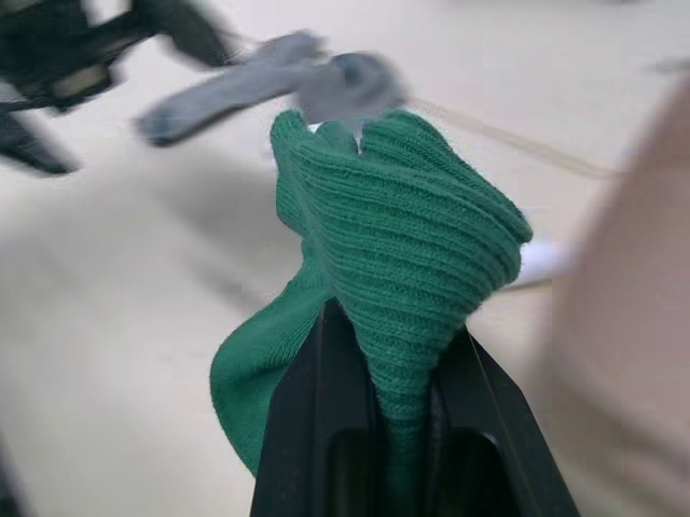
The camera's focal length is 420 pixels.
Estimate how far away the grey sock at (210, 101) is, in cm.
46.5
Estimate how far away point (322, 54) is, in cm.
47.9
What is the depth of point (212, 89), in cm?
44.8
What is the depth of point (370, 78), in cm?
42.8
